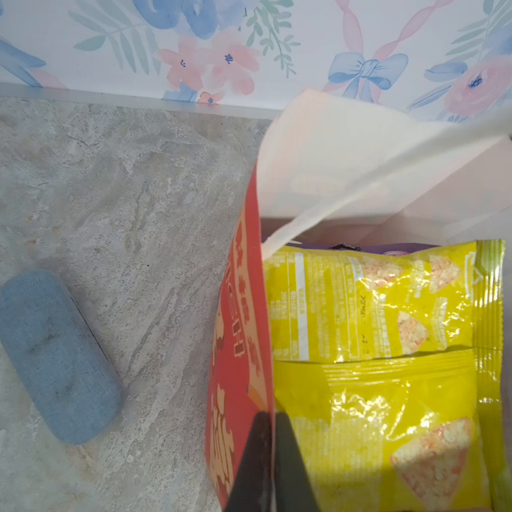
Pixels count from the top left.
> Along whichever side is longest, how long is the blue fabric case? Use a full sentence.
The overall length of the blue fabric case works out to 0.157 meters.
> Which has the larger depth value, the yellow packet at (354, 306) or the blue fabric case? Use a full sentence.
Ranking the yellow packet at (354, 306) and the blue fabric case by depth, the farther comes out as the blue fabric case.
